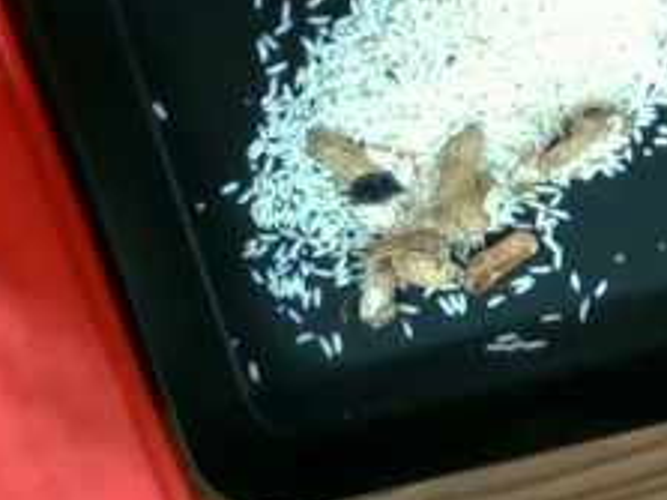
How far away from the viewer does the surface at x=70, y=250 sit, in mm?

316 millimeters.

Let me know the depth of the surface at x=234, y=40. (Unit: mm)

299 millimeters.

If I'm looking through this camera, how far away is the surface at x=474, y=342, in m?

0.307 meters.

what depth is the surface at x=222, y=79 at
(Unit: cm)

30.2 centimeters.

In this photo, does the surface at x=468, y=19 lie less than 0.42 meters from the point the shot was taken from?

Yes.

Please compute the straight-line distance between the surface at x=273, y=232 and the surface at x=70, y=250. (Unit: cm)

6.7 centimeters.

